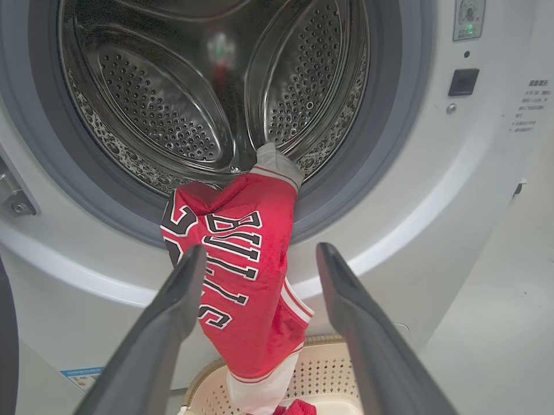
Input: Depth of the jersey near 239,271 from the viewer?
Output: 249 millimeters.
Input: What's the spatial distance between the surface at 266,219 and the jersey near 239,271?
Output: 55 millimeters.
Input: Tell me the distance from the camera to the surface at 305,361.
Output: 402 millimeters.
